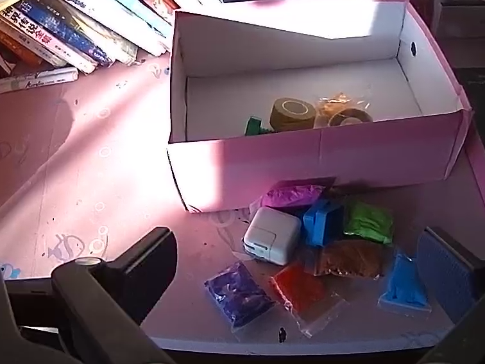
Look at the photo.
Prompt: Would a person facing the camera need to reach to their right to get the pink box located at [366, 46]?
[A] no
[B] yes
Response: [A]

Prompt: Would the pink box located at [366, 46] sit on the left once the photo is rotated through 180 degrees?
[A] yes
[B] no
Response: [A]

